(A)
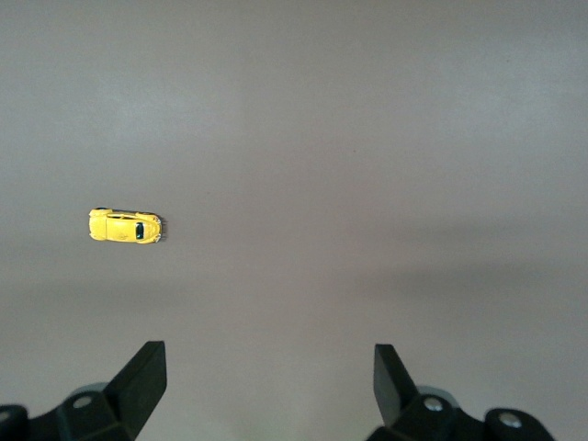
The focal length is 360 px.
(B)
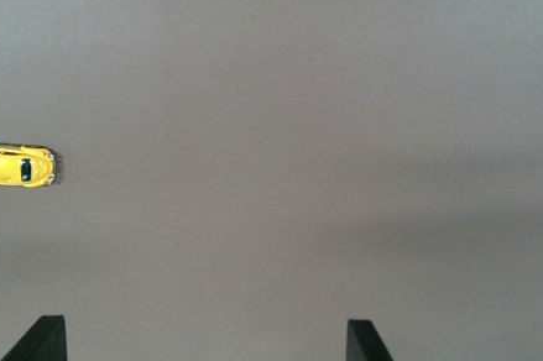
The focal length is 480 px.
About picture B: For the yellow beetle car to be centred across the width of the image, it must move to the right.
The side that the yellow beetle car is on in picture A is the left.
